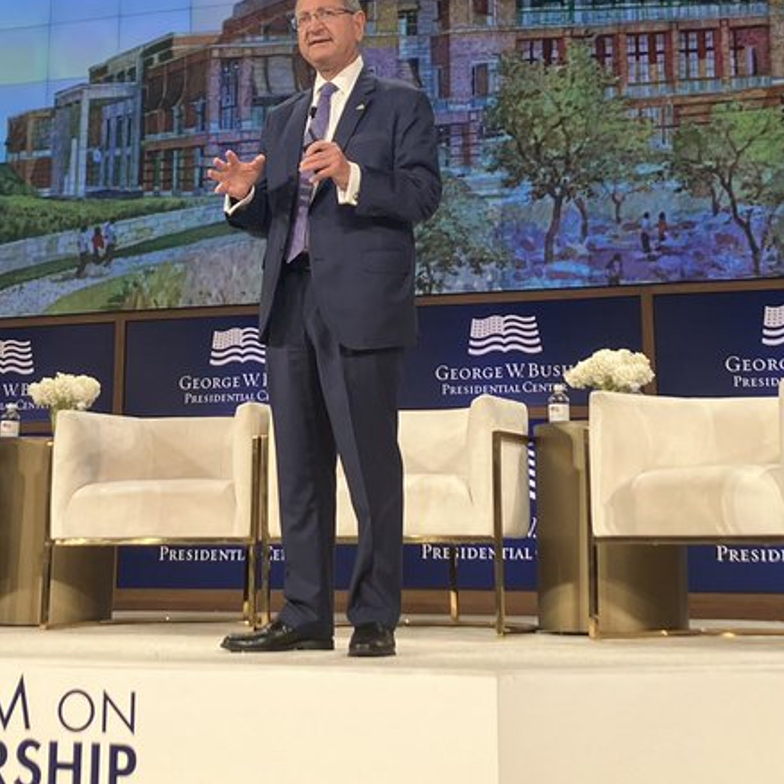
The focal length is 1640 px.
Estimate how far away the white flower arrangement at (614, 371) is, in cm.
488.3
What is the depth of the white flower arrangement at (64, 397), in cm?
531.6
